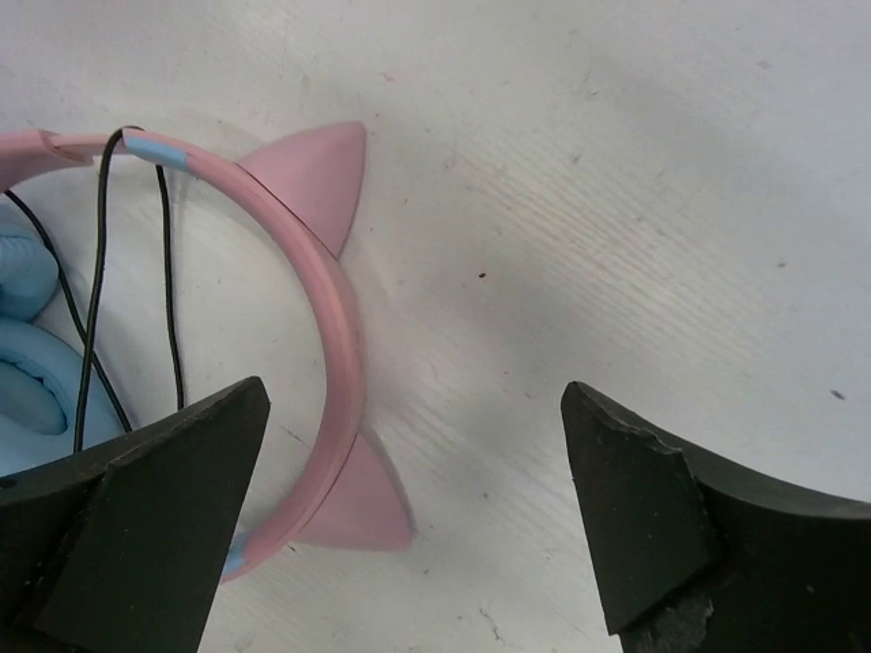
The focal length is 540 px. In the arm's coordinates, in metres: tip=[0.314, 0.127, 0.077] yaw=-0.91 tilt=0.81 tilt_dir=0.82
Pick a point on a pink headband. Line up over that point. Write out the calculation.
Pink headband: pixel (297, 184)
Going straight down, the gripper lands at: (445, 362)
Gap right in the image ≈ -0.059 m
Gap up in the image ≈ 0.069 m
Image right, in the arm's axes = (cos(yaw), sin(yaw)) = (cos(-0.91), sin(-0.91)) = (0.614, -0.790)
Image up, in the arm's axes = (-sin(yaw), cos(yaw)) = (0.790, 0.614)
Move = gap right × image right + gap up × image up = -0.059 × (0.614, -0.790) + 0.069 × (0.790, 0.614) = (0.018, 0.089) m
Target = tip + move = (0.314, 0.127) + (0.018, 0.089) = (0.332, 0.216) m
Length of the move = √(0.018² + 0.089²) = 0.091 m
Already lined up (within 0.02 m)? 0.091 ≥ 0.02, so no
